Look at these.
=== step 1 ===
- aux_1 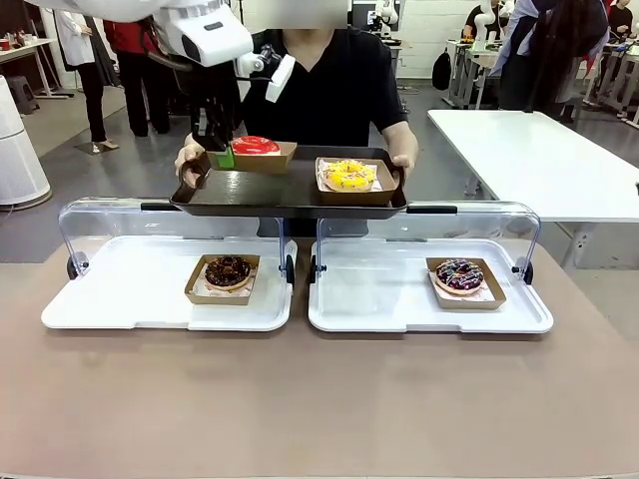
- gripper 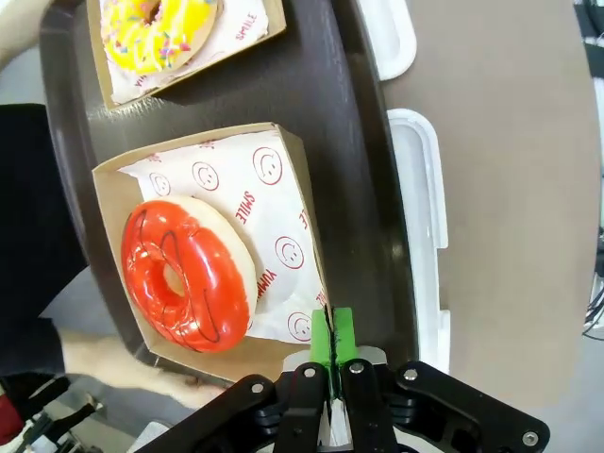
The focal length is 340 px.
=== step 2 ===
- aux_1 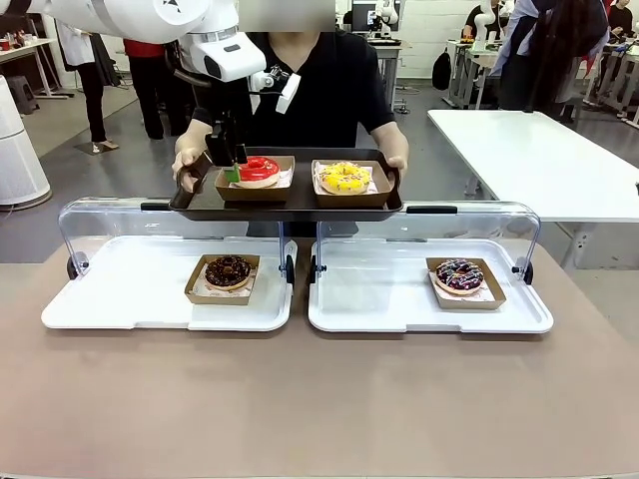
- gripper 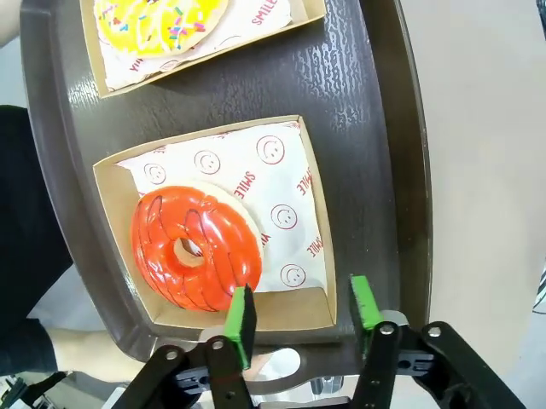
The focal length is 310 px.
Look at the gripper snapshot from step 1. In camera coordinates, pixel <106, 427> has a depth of 303.9 cm.
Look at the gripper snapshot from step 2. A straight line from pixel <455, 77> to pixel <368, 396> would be 40.0 cm long.
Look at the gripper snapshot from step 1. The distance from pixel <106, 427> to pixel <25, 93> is 351.3 cm.
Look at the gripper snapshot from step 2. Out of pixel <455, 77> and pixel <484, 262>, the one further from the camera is pixel <484, 262>.
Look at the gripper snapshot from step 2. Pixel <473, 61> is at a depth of 31.1 cm.
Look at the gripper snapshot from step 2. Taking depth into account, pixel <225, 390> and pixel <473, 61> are 43.8 cm apart.
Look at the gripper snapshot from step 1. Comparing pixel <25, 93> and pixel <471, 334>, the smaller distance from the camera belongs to pixel <471, 334>.
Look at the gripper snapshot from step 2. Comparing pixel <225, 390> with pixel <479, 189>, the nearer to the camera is pixel <225, 390>.
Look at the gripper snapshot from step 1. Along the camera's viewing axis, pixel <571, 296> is 40.2 cm out.
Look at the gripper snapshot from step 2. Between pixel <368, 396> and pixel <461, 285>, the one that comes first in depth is pixel <368, 396>.
